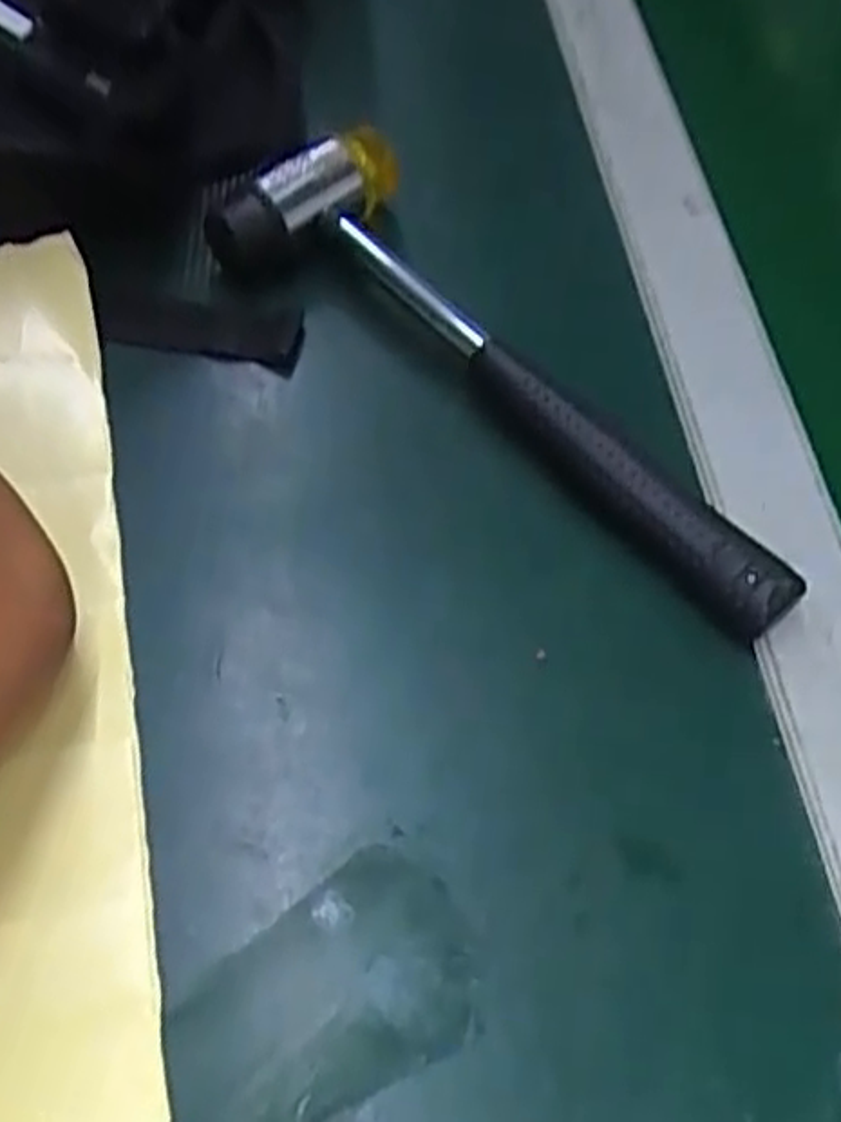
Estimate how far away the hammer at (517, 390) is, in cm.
40.1
